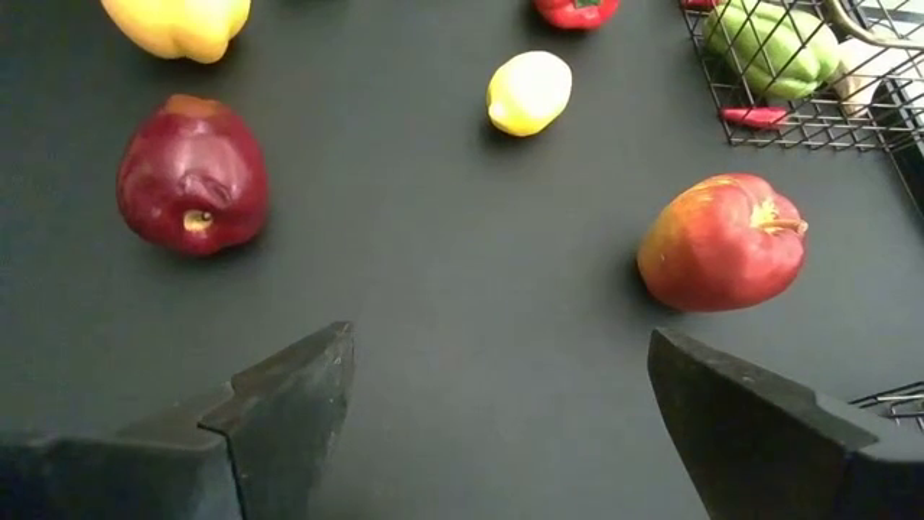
Operator: Which should a helper touch first if told to work through the objects from right to left in this photo, the red pepper at (765, 117) or the lemon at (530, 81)?
Robot: the red pepper
Operator: When passing the red pepper at (765, 117) over to the lemon, does the object travel rightward in the photo?
Robot: no
